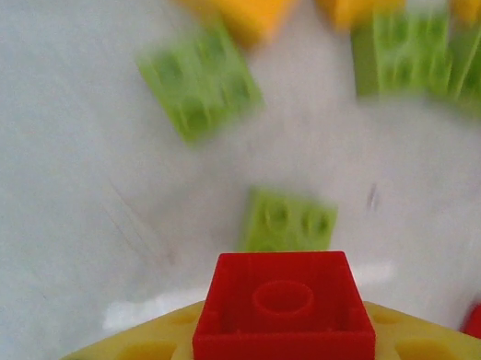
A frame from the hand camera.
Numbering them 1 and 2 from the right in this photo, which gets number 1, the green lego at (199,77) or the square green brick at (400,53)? the square green brick
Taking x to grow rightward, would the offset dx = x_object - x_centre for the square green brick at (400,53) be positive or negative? positive
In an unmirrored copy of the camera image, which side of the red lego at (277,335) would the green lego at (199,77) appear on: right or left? left
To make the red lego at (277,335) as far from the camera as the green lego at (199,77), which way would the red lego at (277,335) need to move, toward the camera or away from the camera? away from the camera
